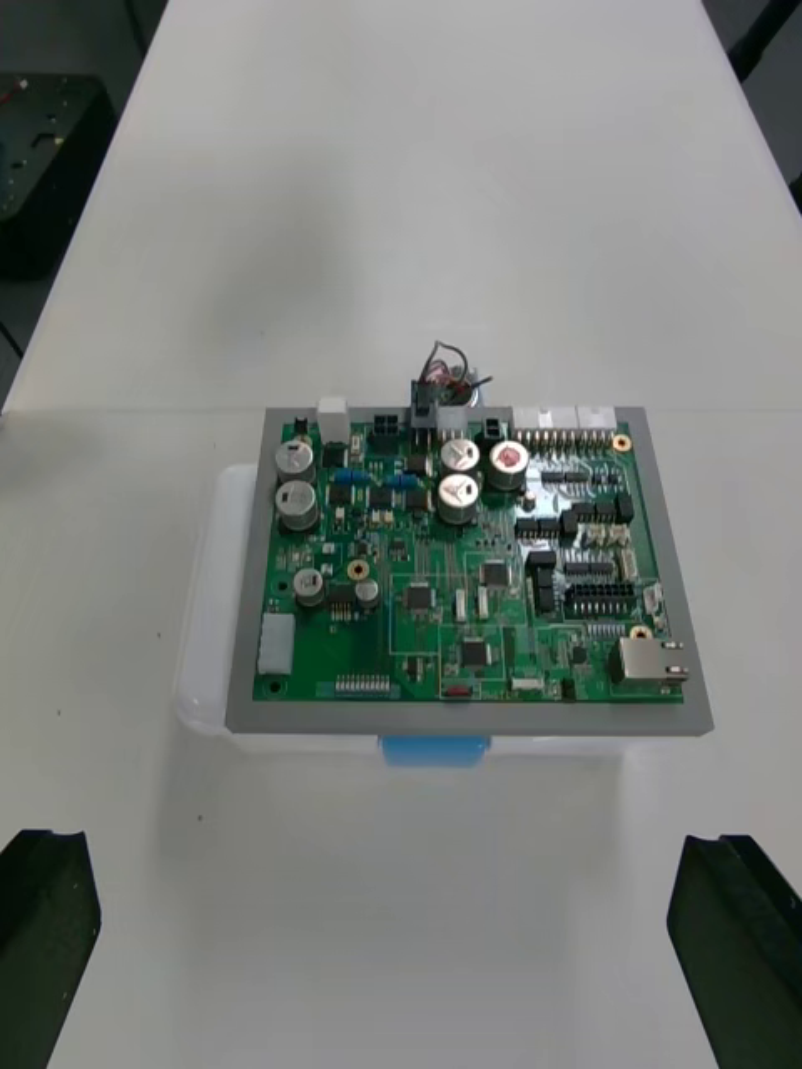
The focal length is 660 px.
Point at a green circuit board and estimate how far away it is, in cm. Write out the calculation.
Pixel: (542, 588)
Edge pixels: (267, 561), (655, 564)
Size in pixels = sqrt((655 - 267)^2 + (564 - 561)^2) = 388 px
Physical size ≈ 16.8 cm
Distance from the camera = focal length * physical size / size in pixels = 660 * 16.8 / 388 = 28.6 cm
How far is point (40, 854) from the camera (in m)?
0.081
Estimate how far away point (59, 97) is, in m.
1.847
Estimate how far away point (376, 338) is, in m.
0.556
